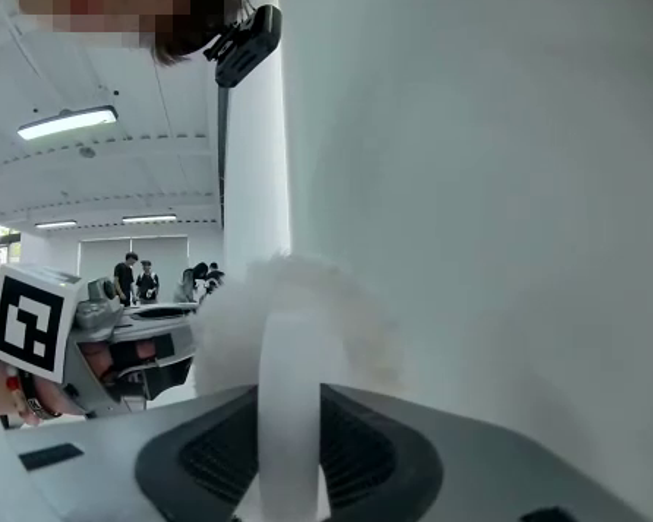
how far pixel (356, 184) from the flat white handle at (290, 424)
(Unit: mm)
290 millimeters.

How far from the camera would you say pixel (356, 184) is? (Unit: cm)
30.5 centimeters.

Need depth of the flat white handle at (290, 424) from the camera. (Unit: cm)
8.6 centimeters.

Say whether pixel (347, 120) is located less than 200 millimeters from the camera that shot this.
No.

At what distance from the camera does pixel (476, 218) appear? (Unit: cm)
15.2 centimeters.

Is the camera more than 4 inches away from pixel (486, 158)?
Yes.

